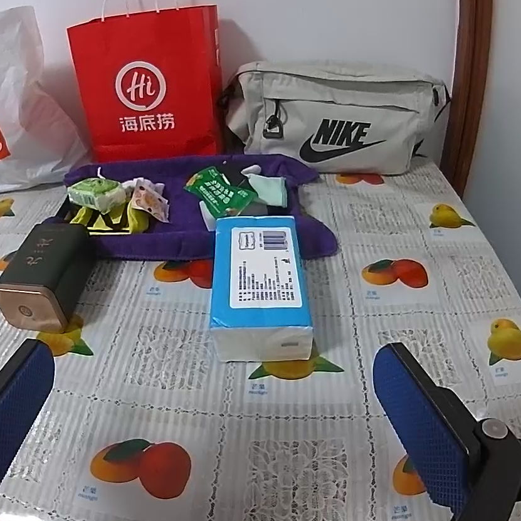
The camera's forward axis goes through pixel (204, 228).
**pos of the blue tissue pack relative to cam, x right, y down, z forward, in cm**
(4.0, 6.8, 32.9)

